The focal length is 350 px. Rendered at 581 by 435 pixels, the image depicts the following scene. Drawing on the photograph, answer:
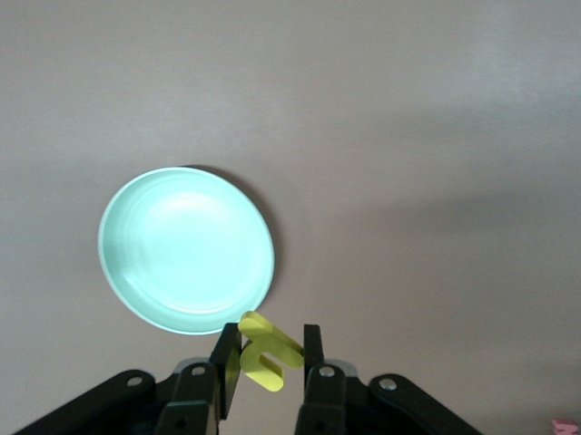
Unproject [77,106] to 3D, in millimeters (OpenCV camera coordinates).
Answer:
(-237, -126, 383)

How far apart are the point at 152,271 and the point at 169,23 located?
27.5cm

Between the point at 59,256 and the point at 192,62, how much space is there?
29.1 centimetres

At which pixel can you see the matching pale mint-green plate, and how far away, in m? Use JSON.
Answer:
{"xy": [185, 250], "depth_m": 0.413}

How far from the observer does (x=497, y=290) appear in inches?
15.83

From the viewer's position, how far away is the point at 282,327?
43.7cm

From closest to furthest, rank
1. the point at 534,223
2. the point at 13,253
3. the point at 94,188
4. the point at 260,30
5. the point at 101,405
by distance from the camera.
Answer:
the point at 101,405 → the point at 260,30 → the point at 534,223 → the point at 94,188 → the point at 13,253

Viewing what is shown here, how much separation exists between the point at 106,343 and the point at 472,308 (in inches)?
18.33

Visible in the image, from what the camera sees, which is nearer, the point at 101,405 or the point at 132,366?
the point at 101,405

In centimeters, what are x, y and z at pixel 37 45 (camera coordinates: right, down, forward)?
(-27.0, -18.6, 37.0)

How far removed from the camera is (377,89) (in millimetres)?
355

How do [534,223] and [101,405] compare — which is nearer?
[101,405]

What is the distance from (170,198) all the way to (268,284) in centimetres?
14.7

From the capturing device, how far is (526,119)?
0.352m

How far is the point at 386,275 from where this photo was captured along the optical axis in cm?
40.8

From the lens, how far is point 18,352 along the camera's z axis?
0.480m

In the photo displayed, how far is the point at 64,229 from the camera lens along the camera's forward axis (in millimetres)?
425

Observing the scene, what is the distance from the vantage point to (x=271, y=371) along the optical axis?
154 millimetres
